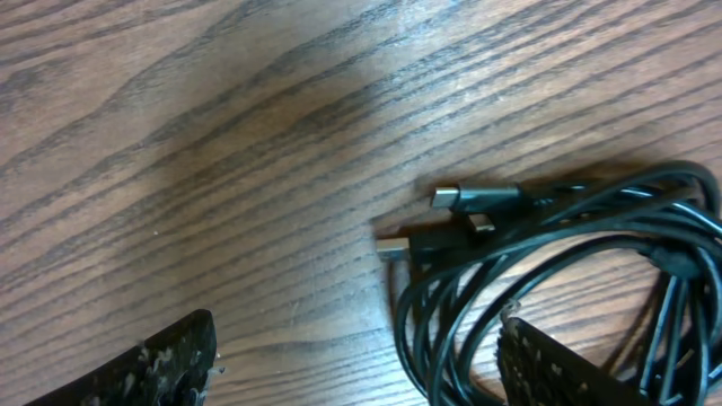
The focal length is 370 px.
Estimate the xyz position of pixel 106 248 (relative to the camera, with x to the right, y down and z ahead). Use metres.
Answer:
(-0.099, 0.017, 0.140)

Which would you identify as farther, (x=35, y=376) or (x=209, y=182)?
(x=35, y=376)

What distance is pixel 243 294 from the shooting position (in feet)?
0.488

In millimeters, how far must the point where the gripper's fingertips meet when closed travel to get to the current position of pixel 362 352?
71

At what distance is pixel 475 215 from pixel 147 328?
0.460 feet

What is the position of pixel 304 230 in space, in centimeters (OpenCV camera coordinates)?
(-2.2, 1.0, 14.2)

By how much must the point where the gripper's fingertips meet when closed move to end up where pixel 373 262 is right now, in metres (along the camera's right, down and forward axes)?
(0.006, -0.010, 0.052)

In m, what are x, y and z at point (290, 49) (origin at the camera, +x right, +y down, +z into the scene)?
(-0.024, -0.052, 0.123)

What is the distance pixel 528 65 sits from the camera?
12.8 cm

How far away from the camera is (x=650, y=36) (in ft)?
0.417

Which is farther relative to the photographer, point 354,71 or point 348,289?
point 348,289

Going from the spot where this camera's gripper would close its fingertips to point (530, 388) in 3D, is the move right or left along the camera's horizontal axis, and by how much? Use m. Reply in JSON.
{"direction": "right", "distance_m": 0.038}

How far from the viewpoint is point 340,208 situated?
0.460 ft

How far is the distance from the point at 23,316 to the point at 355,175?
146 mm

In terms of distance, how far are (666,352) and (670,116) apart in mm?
103

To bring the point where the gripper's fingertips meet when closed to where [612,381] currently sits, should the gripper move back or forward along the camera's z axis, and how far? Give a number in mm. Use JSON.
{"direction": "back", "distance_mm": 34}

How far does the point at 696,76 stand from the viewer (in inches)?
5.19

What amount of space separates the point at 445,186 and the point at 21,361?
0.621ft

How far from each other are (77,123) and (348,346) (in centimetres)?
13.3

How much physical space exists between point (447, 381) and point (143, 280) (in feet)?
0.430

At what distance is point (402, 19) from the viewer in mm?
122

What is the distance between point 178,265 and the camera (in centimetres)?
14.4

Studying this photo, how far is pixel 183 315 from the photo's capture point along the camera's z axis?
0.150 m

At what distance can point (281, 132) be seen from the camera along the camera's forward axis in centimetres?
13.1

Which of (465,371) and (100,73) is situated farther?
(465,371)
